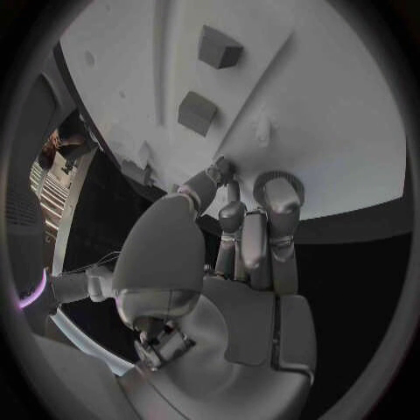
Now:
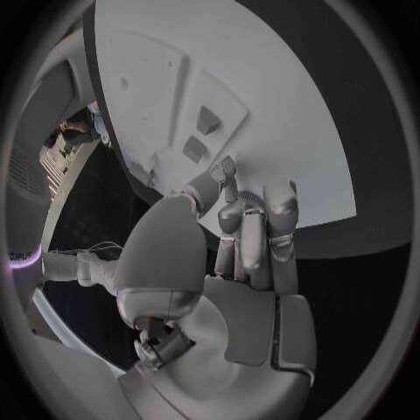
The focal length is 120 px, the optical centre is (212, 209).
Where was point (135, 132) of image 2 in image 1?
[116, 120]
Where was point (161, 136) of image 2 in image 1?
[147, 113]
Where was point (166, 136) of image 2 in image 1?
[153, 108]
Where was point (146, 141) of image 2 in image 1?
[131, 127]
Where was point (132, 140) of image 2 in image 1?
[116, 132]
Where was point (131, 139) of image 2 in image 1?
[115, 131]
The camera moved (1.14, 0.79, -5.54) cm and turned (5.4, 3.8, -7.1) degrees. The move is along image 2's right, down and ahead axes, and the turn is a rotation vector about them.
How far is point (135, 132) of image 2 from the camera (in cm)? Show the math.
Match in image 1: (116, 120)
Lens distortion: too large to triangulate
Estimated depth ≈ 16.9 cm
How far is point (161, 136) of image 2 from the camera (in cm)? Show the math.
Match in image 1: (147, 113)
Lens distortion: too large to triangulate
Estimated depth ≈ 15.4 cm
